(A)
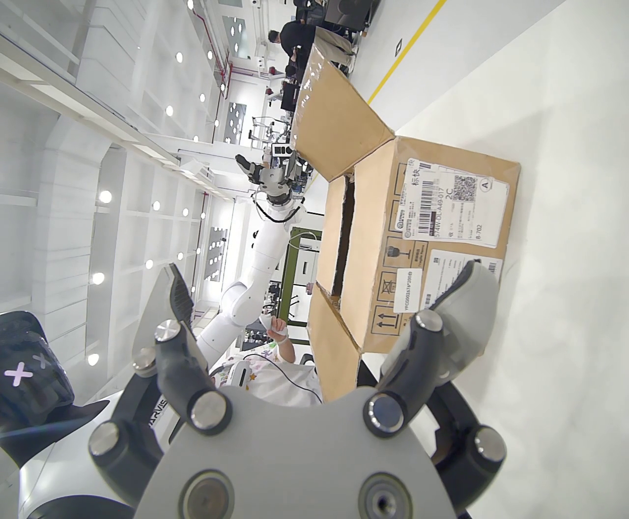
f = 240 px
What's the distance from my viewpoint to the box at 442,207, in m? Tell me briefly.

I'd say 0.26 m.

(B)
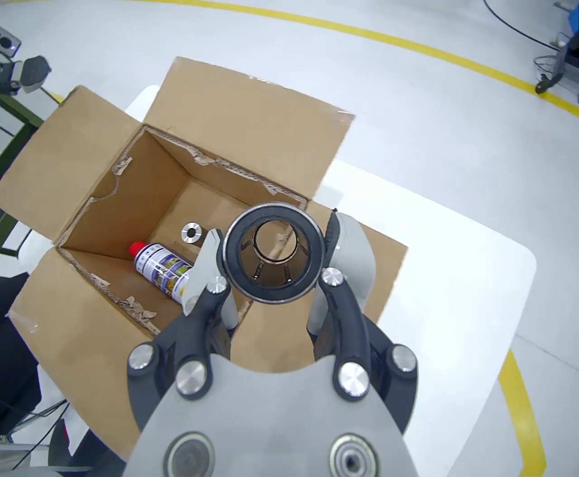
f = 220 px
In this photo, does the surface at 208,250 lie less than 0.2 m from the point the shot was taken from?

Yes

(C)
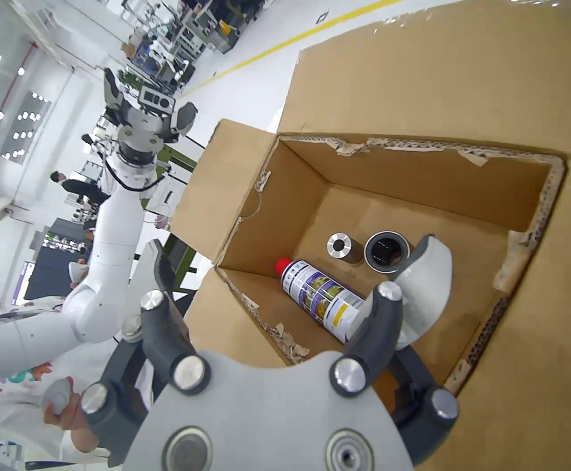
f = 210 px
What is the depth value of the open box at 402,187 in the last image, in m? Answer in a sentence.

The open box at 402,187 in the last image sits about 0.27 m away.

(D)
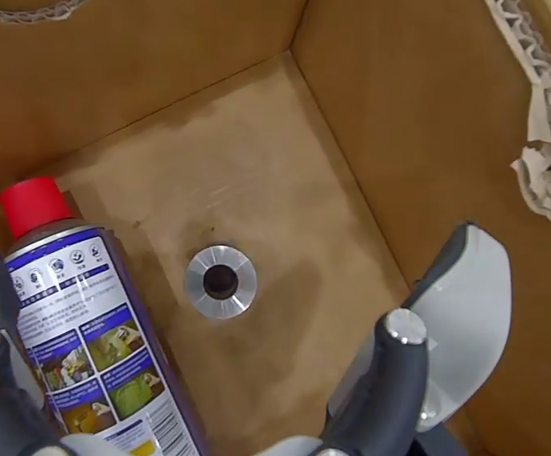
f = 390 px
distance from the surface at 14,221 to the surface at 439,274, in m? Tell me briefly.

Roughly 0.20 m in a straight line.

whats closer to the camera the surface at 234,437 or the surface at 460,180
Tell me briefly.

That would be the surface at 460,180.

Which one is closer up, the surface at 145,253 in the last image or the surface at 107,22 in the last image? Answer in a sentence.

The nearer one is the surface at 107,22 in the last image.

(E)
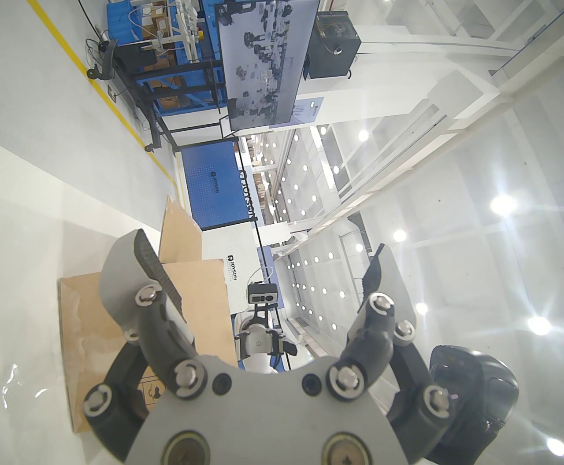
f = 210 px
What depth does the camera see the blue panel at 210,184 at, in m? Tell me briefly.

Roughly 3.43 m from the viewpoint.

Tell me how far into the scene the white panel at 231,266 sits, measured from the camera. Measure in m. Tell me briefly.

Estimated at 3.28 m.

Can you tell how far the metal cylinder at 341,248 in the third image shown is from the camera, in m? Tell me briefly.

0.32 m from the camera.

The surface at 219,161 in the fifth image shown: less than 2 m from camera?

No

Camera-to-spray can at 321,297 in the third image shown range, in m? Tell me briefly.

I'd say 0.29 m.

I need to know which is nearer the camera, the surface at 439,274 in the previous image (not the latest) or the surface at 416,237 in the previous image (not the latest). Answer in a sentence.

The surface at 439,274 in the previous image (not the latest) sits closer.

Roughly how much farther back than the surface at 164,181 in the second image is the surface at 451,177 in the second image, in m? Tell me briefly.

Roughly 0.61 m.

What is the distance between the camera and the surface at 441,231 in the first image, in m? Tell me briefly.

Estimated at 0.26 m.

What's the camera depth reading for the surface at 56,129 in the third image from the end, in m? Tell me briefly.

It's roughly 4.62 m from the lens.

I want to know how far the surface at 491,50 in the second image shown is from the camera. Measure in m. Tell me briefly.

1.22 m, roughly.

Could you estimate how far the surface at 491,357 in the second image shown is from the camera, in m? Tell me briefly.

Roughly 0.31 m from the viewpoint.

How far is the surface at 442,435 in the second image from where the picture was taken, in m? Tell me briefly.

That's 0.29 m.

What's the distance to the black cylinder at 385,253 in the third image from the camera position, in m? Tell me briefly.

About 0.29 m.

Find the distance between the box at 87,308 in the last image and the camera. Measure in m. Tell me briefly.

0.30 m.

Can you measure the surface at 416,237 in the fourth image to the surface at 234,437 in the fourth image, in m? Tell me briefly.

Best guess: 0.17 m.

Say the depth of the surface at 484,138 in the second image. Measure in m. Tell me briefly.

I'd say 1.06 m.

